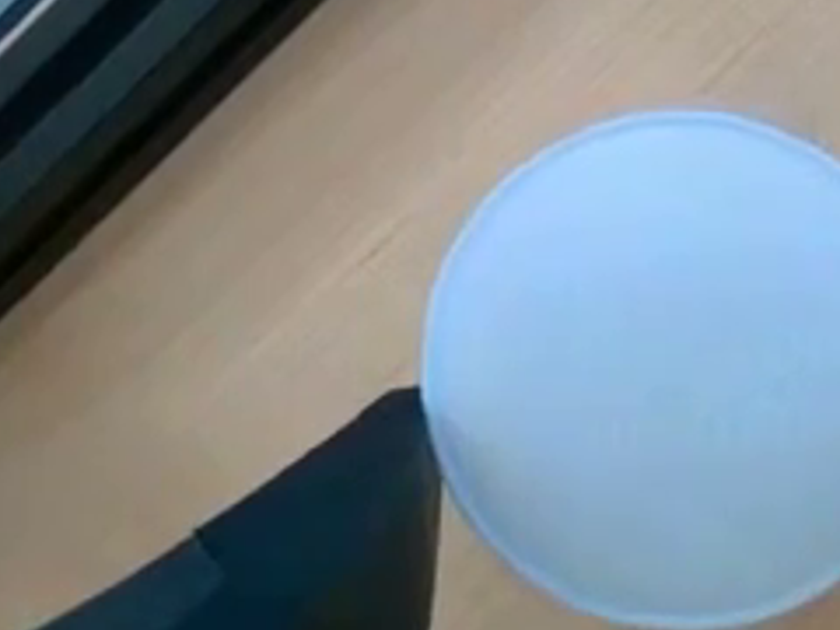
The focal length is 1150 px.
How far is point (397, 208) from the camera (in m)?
0.173
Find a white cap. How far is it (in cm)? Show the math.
Location: (687, 365)
Edges: (682, 113), (682, 628)
Apparent size = 628 − 113 = 515 px
Real size ≈ 4.3 cm
Distance from the camera = focal length × real size / apparent size = 1150 × 4.3 / 515 = 9.6 cm
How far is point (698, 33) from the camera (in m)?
0.168
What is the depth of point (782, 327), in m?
0.094
